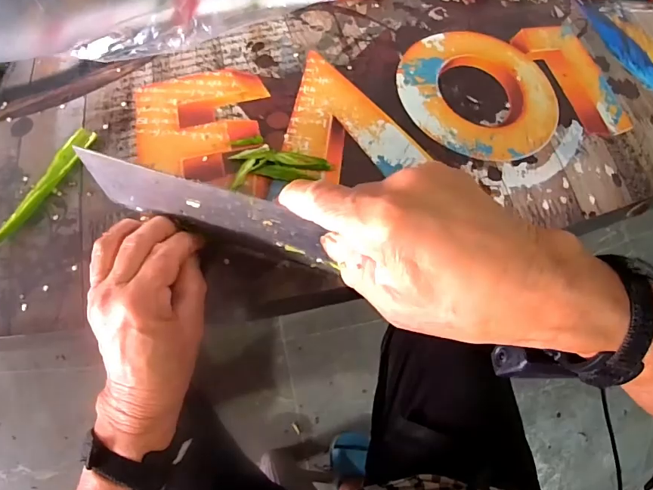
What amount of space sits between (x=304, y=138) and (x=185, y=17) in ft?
0.473

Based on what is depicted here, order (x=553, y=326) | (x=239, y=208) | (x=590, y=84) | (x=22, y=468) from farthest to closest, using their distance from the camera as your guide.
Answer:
(x=22, y=468)
(x=590, y=84)
(x=239, y=208)
(x=553, y=326)

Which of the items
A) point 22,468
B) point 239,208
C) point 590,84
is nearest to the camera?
point 239,208

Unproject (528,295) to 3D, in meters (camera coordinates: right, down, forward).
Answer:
(0.083, 0.022, 0.176)

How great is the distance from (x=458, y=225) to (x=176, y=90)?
279 millimetres

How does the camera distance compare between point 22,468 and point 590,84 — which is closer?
point 590,84

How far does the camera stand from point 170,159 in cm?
33.4

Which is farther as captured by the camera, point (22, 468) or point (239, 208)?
point (22, 468)

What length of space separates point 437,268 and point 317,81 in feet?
0.786

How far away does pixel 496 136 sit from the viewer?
35.8cm

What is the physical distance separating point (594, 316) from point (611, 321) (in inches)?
0.47

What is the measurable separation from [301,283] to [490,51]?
0.277 meters

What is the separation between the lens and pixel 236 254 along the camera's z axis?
12.15 inches

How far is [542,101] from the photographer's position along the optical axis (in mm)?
375

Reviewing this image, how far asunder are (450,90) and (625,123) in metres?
0.189

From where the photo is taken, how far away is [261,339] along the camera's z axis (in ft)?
3.293

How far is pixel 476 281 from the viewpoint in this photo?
17.9 cm

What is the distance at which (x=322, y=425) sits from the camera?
0.955m

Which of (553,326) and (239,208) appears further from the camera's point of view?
(239,208)

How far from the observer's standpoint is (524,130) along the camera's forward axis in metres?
0.361

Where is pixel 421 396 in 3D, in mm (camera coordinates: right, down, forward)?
(114, 173, 508)

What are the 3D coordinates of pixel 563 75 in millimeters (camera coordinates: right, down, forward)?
(239, -152, 389)

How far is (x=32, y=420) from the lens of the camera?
35.02 inches
